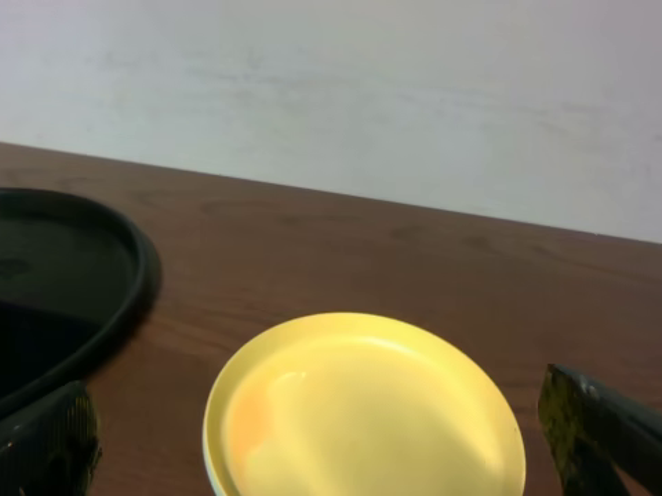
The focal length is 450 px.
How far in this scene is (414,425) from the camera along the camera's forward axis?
0.29 metres

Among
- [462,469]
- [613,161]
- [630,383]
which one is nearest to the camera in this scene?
[462,469]

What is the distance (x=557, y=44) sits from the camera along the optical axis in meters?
0.50

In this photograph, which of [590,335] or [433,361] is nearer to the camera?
[433,361]

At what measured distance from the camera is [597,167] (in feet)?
1.84

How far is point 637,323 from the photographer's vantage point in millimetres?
436

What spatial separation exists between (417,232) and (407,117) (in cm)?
14.3

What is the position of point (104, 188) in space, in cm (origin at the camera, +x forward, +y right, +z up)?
(56.8, -29.8, 7.9)

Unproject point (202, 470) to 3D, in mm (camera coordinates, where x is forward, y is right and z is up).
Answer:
(255, -75, -130)

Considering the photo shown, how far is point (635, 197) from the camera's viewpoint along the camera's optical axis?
571 mm

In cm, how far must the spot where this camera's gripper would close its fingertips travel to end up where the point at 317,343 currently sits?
24.3

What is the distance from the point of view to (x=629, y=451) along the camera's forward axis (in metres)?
0.07

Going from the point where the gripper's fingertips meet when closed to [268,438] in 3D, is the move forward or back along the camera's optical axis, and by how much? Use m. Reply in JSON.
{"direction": "forward", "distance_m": 0.177}

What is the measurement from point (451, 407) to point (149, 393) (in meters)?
0.20

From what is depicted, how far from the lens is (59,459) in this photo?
0.08m

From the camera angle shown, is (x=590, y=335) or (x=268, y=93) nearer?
(x=590, y=335)

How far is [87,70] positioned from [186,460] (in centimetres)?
55.1

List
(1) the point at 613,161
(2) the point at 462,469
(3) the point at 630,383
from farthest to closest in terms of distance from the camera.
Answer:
(1) the point at 613,161 > (3) the point at 630,383 > (2) the point at 462,469

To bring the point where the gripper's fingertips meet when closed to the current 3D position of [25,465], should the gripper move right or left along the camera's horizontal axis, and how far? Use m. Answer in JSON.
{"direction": "left", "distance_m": 0.045}

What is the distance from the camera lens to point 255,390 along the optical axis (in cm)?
29.5

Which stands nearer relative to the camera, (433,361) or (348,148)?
(433,361)

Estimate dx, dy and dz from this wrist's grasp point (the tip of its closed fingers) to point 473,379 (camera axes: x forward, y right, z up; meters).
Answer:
(0.212, 0.101, -0.054)

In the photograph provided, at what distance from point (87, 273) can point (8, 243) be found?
0.11 meters

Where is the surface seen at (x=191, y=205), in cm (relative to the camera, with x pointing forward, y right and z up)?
(55.1, -17.6, 5.3)

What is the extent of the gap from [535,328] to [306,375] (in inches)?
8.76

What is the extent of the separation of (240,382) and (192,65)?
440 millimetres

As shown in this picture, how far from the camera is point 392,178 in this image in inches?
23.73
